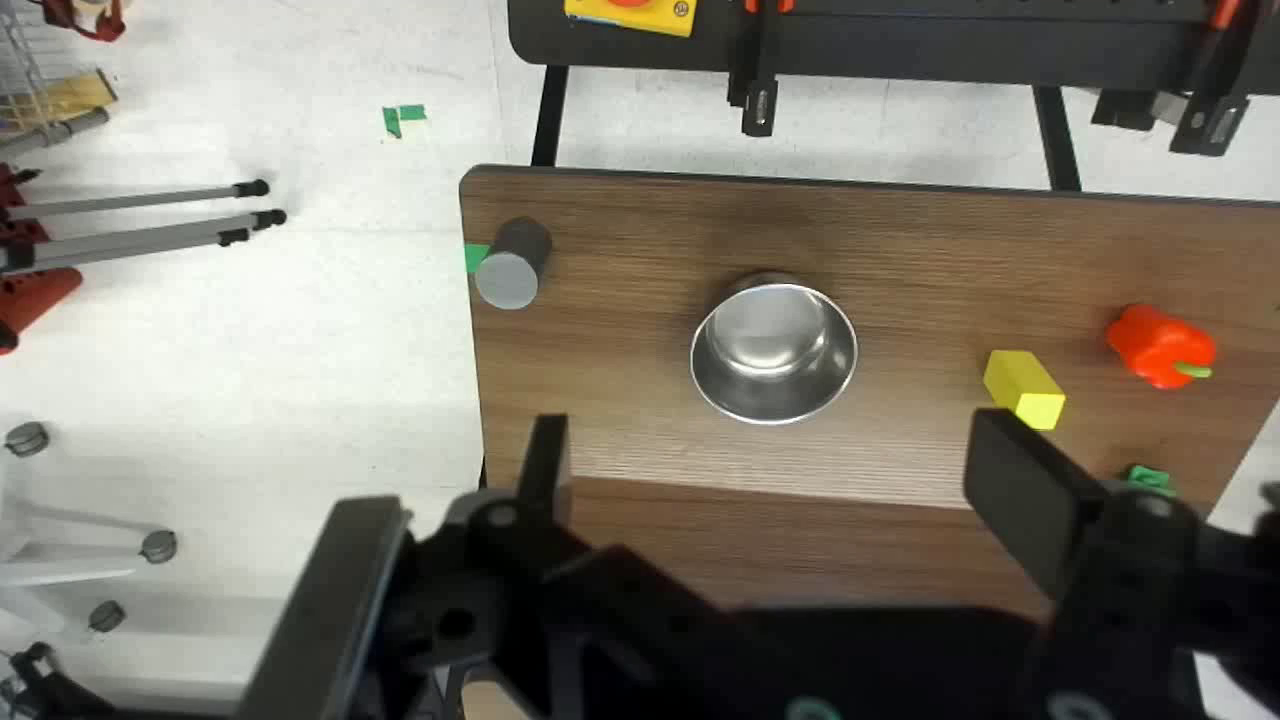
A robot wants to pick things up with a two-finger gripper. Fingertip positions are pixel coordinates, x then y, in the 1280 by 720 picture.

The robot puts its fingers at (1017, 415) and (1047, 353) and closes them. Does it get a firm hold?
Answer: Yes

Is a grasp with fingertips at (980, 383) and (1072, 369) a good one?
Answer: Yes

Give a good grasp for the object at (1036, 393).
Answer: [[990, 408], [1065, 370]]

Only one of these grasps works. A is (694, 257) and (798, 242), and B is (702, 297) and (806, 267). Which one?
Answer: B

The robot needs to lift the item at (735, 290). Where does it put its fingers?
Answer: [[736, 252], [757, 304]]

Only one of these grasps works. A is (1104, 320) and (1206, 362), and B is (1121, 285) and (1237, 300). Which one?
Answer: A

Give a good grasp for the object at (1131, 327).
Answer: [[1112, 371], [1200, 309]]

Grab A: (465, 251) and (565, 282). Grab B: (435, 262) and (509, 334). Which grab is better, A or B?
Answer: A

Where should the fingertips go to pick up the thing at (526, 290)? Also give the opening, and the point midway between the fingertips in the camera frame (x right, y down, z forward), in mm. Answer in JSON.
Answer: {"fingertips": [[475, 242], [556, 284]], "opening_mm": 63, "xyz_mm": [-89, -70, 519]}

